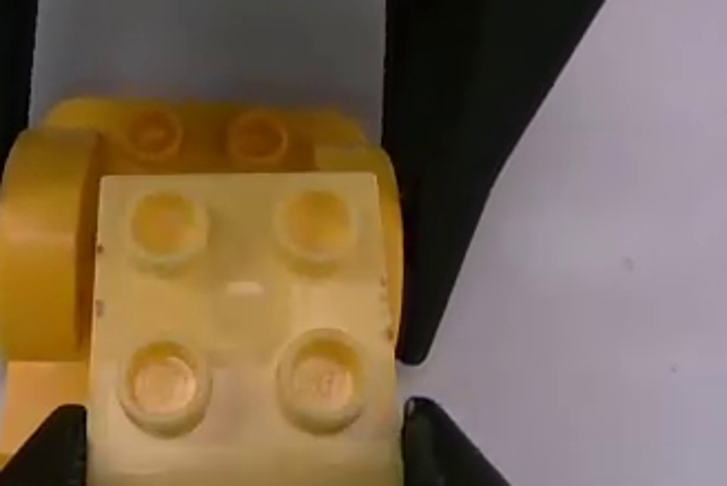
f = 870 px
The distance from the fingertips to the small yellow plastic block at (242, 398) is 0.9 cm.
